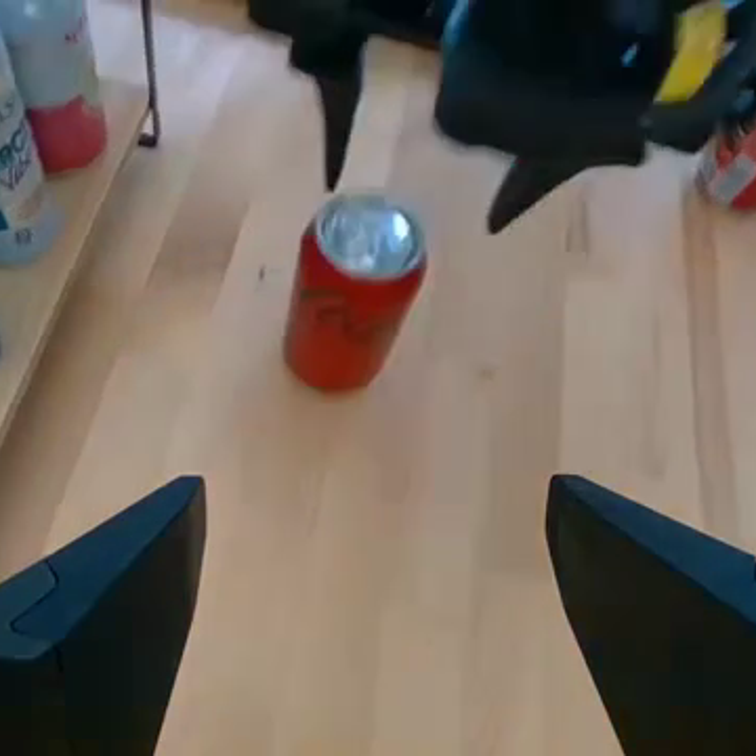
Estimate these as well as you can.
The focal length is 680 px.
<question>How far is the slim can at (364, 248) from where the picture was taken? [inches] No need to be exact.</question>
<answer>13 inches</answer>
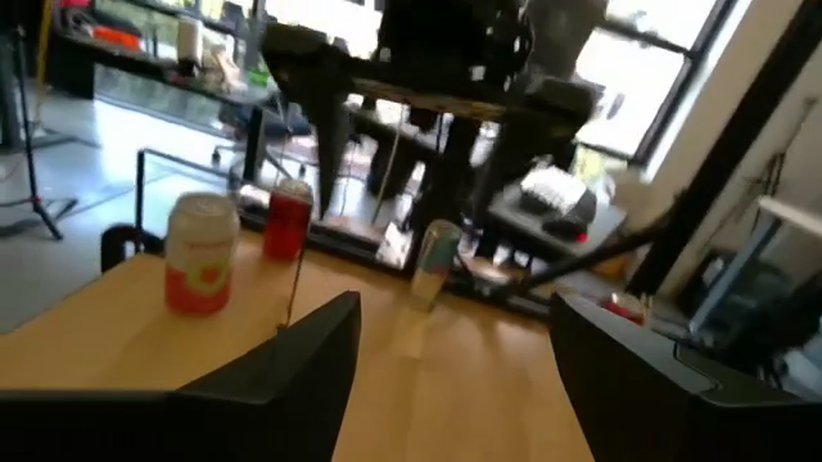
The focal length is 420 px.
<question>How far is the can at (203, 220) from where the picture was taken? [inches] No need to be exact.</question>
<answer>16 inches</answer>
